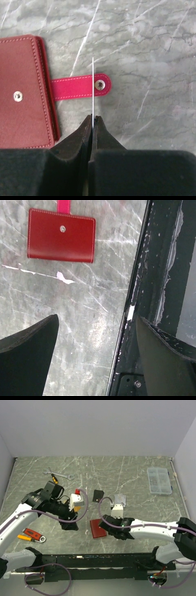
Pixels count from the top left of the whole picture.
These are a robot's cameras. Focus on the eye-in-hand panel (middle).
end effector to the holder @ (61, 235) axial (inches) ... 6.9
the holder @ (61, 235) side relative to gripper (left/right) ... left
